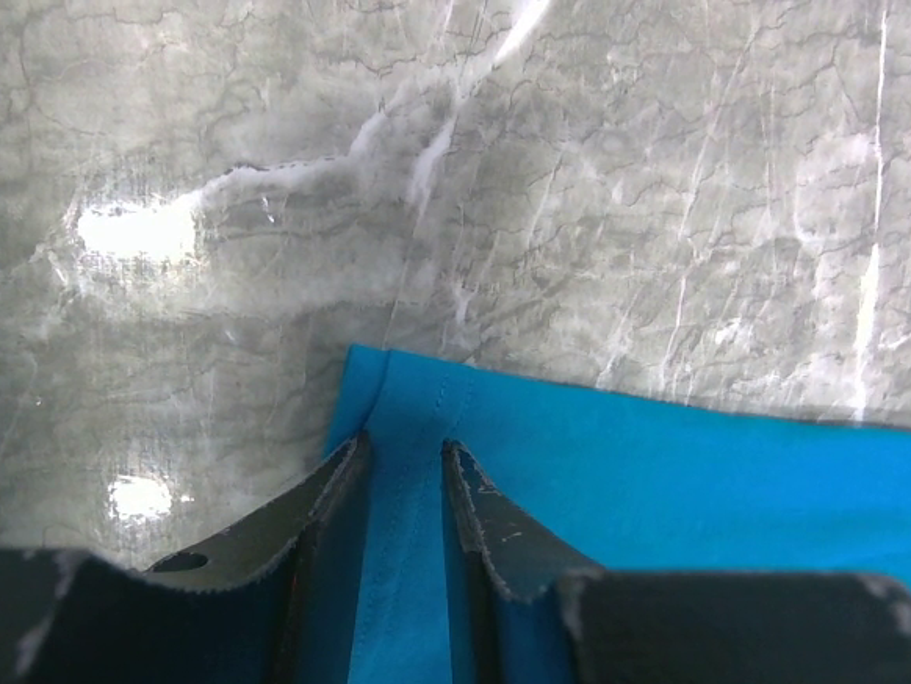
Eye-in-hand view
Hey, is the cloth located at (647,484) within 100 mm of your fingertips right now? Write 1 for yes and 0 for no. 1
